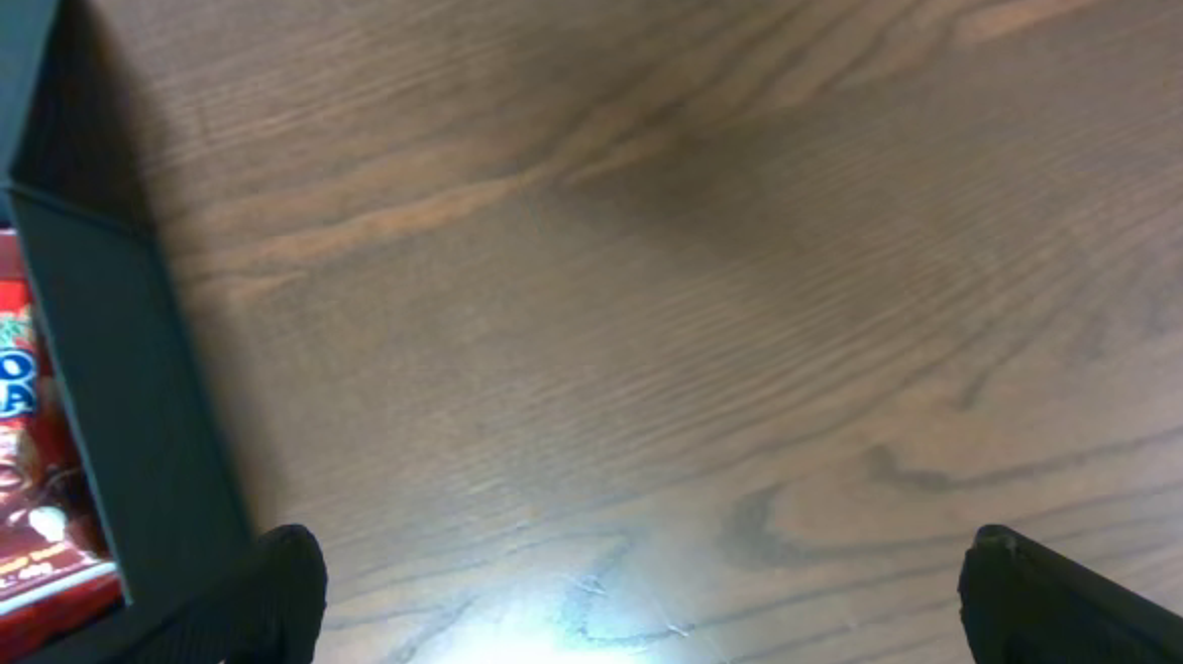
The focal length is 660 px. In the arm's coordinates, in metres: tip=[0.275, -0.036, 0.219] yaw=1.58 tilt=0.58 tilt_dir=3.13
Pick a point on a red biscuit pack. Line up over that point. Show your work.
Red biscuit pack: pixel (61, 586)
Going straight down, the gripper lands at: (635, 480)
Gap right in the picture ≈ -0.214 m
Gap up in the picture ≈ -0.038 m
Picture right, in the arm's axes = (cos(yaw), sin(yaw)) = (cos(1.58), sin(1.58)) = (-0.009, 1.000)
Picture up, in the arm's axes = (-sin(yaw), cos(yaw)) = (-1.000, -0.009)
Move = gap right × picture right + gap up × picture up = -0.214 × (-0.009, 1.000) + (-0.038) × (-1.000, -0.009) = (0.040, -0.214) m
Goal = tip + move = (0.275, -0.036) + (0.040, -0.214) = (0.315, -0.250) m
Length of the move = √(0.040² + (-0.214)²) = 0.218 m
Already lined up (within 0.02 m)? 0.218 ≥ 0.02, so no
